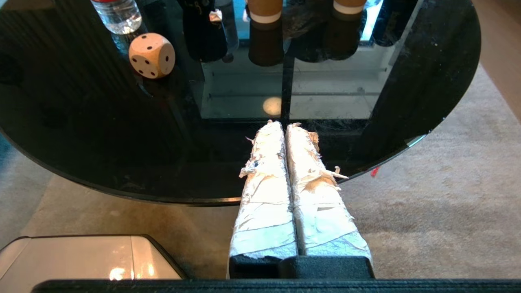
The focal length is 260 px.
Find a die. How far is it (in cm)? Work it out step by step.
Pixel: (151, 50)
Edge pixels: (152, 33), (152, 78)
Size in pixels = 78 - 33 = 45 px
Actual size ~ 6.6 cm
Depth = focal length * actual size / size in pixels = 260 * 6.6 / 45 = 38.1 cm
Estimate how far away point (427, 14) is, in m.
0.482
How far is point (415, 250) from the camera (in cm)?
66.0
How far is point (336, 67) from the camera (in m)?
0.417
